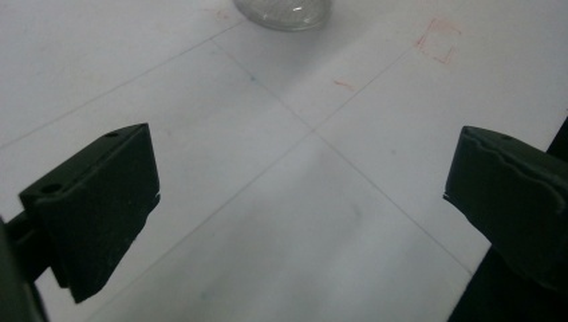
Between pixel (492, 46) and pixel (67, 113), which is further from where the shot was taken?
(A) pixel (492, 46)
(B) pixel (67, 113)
(A) pixel (492, 46)
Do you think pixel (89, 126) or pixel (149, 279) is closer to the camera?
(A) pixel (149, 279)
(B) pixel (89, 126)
(A) pixel (149, 279)
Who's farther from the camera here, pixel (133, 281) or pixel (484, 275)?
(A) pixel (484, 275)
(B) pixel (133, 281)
(A) pixel (484, 275)
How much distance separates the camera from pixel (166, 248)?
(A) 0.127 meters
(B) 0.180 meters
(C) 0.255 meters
(A) 0.127 meters
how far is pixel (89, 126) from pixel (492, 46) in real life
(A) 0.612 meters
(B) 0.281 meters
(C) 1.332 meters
(B) 0.281 meters
